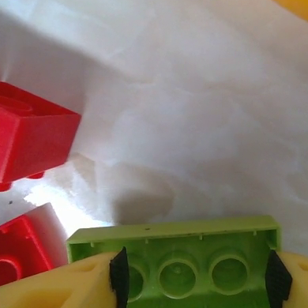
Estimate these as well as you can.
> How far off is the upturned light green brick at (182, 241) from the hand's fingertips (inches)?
0.4
